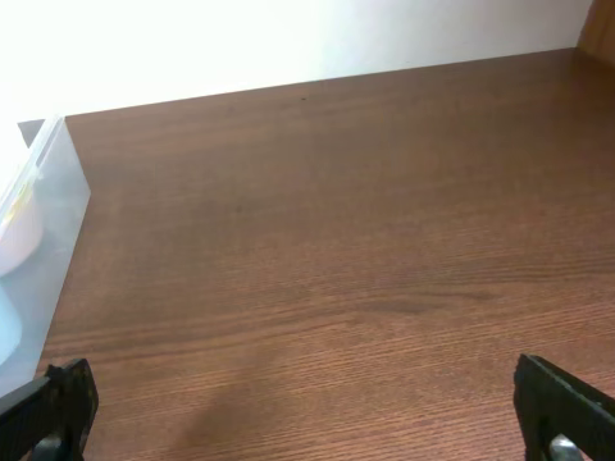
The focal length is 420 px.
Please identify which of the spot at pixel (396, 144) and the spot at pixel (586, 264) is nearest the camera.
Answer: spot at pixel (586, 264)
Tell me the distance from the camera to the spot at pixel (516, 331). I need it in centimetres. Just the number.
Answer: 27.4
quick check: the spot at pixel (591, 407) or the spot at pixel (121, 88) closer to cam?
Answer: spot at pixel (591, 407)
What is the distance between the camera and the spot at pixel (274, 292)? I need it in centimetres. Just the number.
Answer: 30.8
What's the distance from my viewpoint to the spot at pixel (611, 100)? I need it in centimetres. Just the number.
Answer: 51.2
